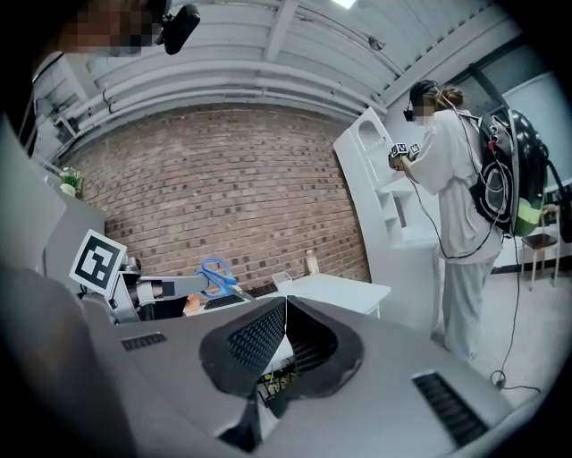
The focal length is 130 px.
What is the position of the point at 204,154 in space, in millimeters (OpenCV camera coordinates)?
(-645, -586, 880)

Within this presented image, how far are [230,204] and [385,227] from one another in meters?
1.203

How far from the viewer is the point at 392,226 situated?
1020 millimetres

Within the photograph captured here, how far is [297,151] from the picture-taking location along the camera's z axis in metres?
1.167

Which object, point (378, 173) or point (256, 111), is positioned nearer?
point (378, 173)

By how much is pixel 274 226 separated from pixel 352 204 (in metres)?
0.844

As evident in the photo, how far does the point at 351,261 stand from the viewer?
116.1cm

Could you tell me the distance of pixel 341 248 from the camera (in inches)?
45.11

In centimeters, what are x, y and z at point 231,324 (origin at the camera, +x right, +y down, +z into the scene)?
(-3.0, 5.2, 6.2)

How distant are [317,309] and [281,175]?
43.43 inches

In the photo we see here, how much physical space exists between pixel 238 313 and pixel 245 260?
847mm

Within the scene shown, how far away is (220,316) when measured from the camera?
0.228 feet

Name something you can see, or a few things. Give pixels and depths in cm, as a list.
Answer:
- scissors (215,276): 21.7 cm

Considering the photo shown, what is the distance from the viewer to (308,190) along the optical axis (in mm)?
1129

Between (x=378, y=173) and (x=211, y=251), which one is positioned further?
(x=378, y=173)

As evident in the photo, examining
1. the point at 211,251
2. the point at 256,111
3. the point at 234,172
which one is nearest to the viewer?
the point at 211,251

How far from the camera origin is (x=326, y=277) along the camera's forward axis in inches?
31.88

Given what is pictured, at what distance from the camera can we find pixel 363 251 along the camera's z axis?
1230 millimetres
